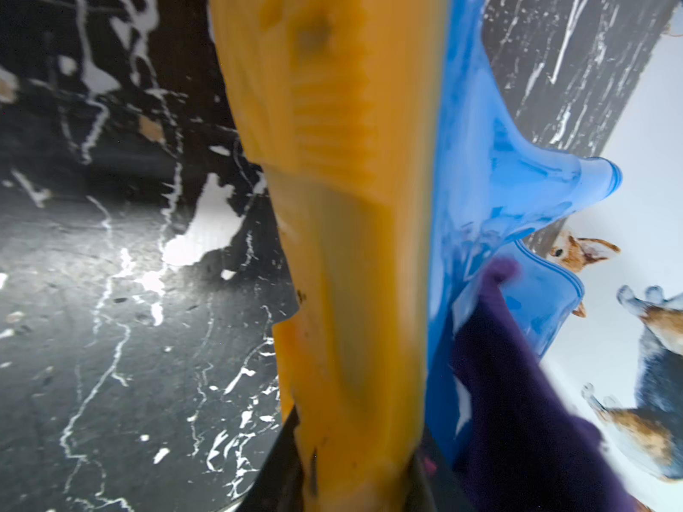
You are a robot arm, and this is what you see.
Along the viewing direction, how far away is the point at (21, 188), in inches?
3.6 in

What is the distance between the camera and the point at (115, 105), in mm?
94 mm

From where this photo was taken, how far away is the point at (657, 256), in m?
0.468 m

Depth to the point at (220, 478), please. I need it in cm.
21.2 cm

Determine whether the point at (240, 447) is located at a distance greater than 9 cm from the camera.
yep

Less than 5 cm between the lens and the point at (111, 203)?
nope

